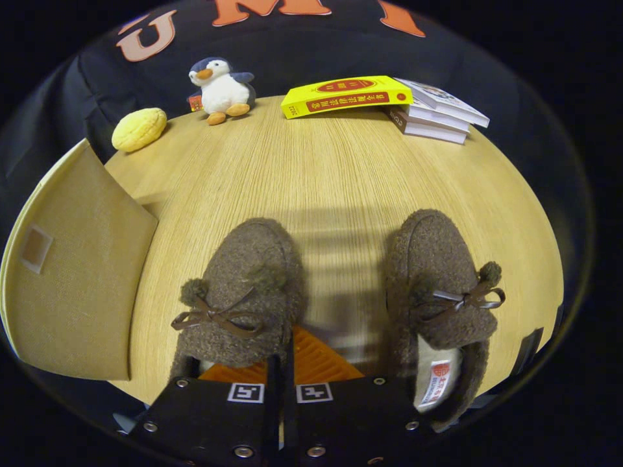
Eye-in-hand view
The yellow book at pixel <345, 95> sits 315mm from the camera.
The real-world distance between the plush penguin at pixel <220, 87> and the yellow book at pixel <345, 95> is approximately 276mm.
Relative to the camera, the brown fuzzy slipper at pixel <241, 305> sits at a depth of 110mm.
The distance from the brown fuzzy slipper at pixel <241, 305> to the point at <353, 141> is 322mm.
